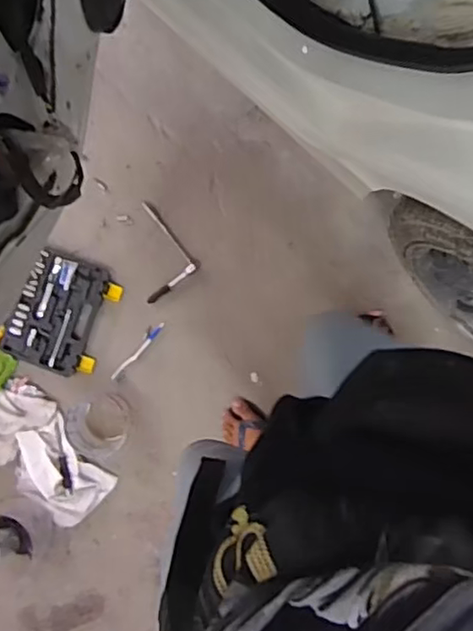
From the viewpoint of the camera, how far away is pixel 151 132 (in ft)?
4.921

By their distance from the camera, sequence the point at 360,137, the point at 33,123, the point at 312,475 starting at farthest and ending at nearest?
the point at 360,137, the point at 33,123, the point at 312,475

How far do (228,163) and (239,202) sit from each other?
94 millimetres

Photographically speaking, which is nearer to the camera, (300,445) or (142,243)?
(300,445)

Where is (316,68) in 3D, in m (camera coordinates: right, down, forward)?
(0.133, -0.409, 1.055)

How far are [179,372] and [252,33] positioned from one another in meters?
0.762

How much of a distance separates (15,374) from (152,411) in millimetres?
345

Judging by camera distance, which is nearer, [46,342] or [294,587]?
[294,587]

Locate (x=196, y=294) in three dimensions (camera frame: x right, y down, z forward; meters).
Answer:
(-0.097, -0.049, 1.493)

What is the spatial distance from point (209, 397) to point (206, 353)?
0.354 ft

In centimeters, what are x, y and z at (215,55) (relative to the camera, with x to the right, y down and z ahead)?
(-4.0, -50.1, 122.3)

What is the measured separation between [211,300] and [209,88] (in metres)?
0.497

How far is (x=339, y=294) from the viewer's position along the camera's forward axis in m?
1.503

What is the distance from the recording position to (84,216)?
150.5 cm

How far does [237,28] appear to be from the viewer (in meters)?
1.140

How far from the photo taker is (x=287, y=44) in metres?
1.074

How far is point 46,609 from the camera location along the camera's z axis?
152.8cm

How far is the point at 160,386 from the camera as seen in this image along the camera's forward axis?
59.18 inches

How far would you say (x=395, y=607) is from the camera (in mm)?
310

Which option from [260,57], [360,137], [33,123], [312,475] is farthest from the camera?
[260,57]

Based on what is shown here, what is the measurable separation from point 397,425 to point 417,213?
62.4cm

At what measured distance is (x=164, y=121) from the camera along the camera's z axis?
4.926 feet

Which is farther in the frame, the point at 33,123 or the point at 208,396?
the point at 208,396
